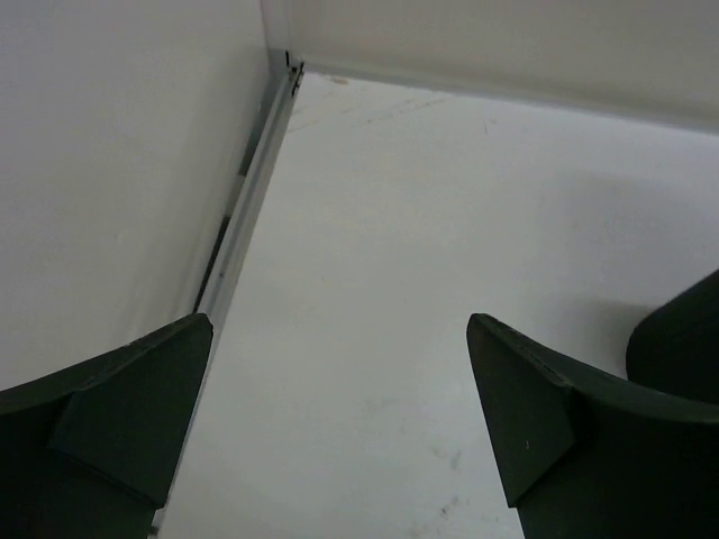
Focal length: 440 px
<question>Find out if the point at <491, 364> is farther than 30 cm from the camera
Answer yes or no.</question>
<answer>no</answer>
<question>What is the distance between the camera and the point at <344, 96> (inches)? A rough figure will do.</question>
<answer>roughly 27 in</answer>
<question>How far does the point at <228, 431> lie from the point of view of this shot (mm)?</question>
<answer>roughly 476 mm</answer>
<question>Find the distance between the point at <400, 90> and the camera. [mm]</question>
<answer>roughly 693 mm</answer>
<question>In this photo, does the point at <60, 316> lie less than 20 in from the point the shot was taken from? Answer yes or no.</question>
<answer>yes</answer>
